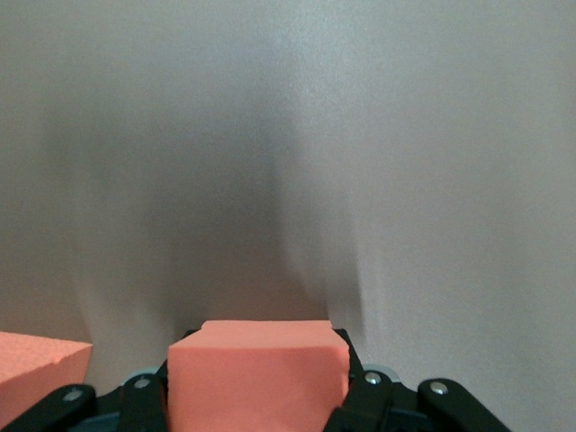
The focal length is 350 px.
depth reading for pixel <349, 220>: 184 mm.
pixel <274, 178> depth (from camera): 185 mm.
farther of pixel <232, 364> and pixel <267, 44>: Pixel <267, 44>.
est. distance pixel <327, 265> to pixel <274, 178>: 53 mm.
viewer distance to pixel <537, 144>: 194 mm.
measured depth of pixel <433, 99>: 196 mm.
pixel <349, 220> to pixel <433, 99> straight line: 85 mm.
